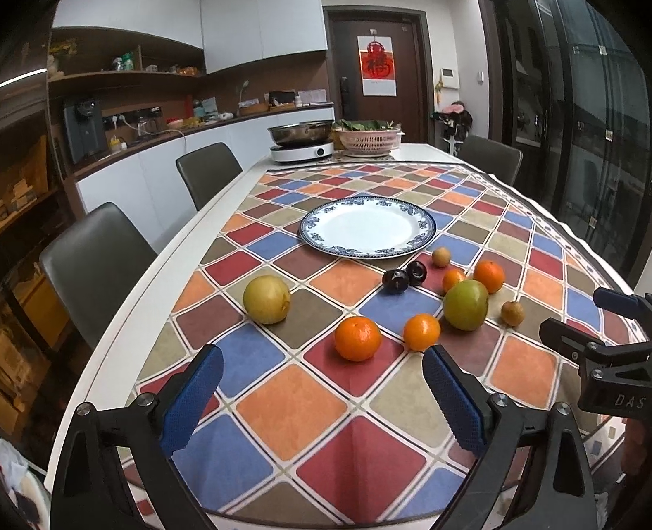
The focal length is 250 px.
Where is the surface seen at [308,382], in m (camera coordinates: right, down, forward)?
(-0.015, 0.097, 0.195)

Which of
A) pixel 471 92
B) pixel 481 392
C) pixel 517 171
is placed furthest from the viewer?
pixel 471 92

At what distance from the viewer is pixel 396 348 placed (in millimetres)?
215

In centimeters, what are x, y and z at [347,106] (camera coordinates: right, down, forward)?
(20.9, -153.4, 211.8)

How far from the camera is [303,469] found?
0.439ft

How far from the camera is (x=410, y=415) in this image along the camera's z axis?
16.1 centimetres

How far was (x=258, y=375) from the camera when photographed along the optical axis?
20.3 cm

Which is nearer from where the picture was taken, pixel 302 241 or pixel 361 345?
pixel 361 345

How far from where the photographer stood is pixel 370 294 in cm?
27.9

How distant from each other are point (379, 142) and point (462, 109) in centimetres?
170.5

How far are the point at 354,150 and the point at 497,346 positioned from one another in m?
0.839

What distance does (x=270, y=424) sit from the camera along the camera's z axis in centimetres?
16.4

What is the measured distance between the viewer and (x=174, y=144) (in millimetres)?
1099

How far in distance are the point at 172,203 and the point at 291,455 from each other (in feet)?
4.342

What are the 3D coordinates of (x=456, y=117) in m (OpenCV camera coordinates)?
(1.138, -1.305, 1.739)

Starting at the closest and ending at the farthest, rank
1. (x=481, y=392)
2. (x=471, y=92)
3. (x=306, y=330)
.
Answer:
(x=481, y=392) → (x=306, y=330) → (x=471, y=92)

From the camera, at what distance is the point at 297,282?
1.012ft

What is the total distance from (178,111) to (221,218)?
6.402 feet

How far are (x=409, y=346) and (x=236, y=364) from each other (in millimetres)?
157

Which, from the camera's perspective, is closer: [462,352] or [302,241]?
[462,352]

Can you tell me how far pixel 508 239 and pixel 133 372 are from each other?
567 mm

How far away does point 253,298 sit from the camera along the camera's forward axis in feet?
0.764

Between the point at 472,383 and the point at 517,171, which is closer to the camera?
the point at 472,383
